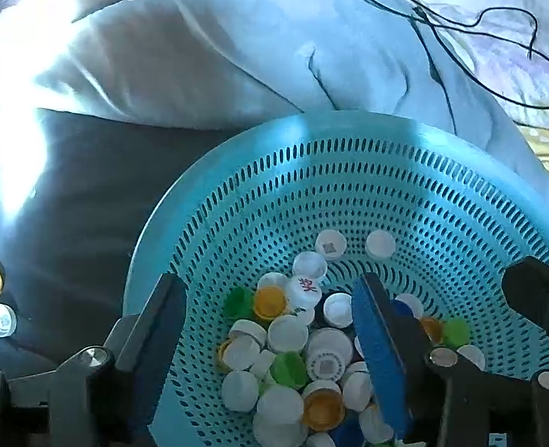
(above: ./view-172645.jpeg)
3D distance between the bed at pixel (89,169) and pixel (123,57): 8 inches.
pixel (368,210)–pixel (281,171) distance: 4 inches.
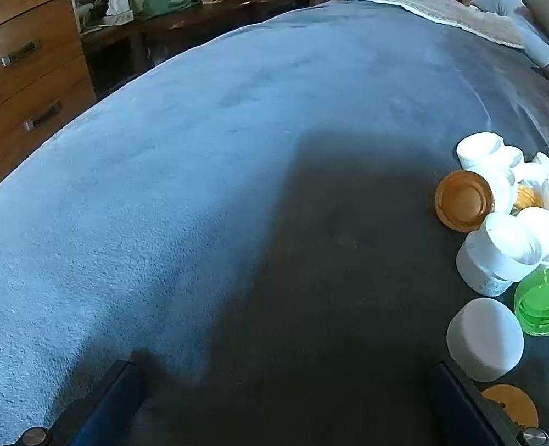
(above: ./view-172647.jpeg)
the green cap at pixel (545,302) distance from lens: 4 inches.
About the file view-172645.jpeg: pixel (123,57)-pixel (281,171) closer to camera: Pixel (281,171).
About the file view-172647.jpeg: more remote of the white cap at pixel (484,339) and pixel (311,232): Pixel (311,232).
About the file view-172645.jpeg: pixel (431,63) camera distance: 18 inches.
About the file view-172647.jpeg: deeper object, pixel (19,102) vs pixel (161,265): Pixel (19,102).
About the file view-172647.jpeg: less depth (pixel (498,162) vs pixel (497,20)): Pixel (498,162).
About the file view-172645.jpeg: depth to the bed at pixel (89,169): 17 inches.
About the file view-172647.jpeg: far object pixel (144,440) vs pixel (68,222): Pixel (68,222).
